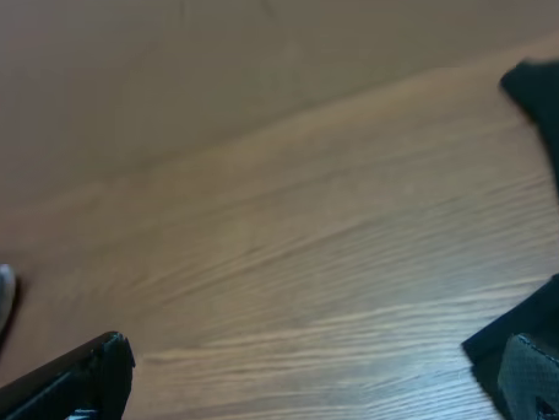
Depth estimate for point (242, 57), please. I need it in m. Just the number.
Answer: 0.600
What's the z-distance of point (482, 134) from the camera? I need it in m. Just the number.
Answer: 0.502
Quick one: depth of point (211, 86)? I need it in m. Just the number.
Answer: 0.642
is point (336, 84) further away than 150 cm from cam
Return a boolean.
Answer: False
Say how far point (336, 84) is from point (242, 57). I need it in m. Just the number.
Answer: 0.155
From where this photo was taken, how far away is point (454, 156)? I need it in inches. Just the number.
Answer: 19.7
